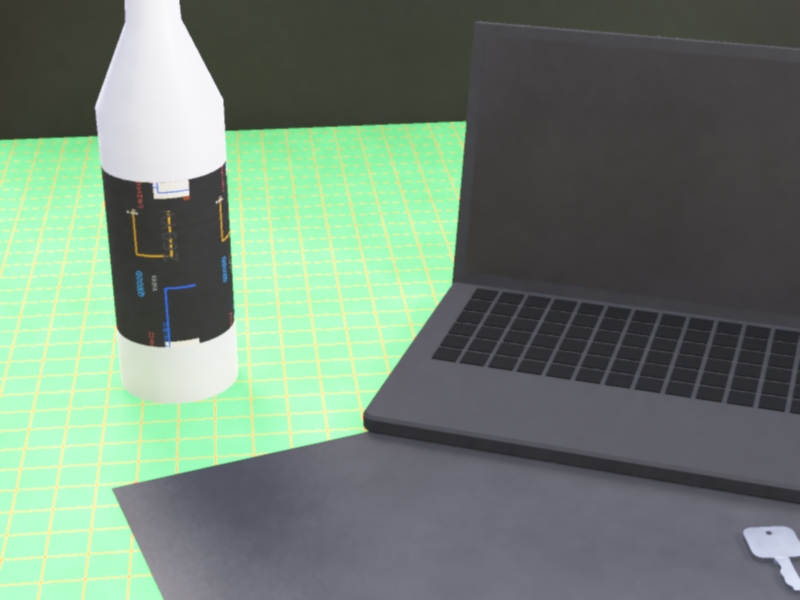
> farther from camera: the key seen at (775, 551) than the spot at (544, 130)? Yes or no?
No.
> What is the distance between the camera and the laptop seen at (620, 264)?
1042 millimeters.
> Between the spot at (59, 313) and the spot at (129, 42), which is nearer the lens?
The spot at (129, 42).
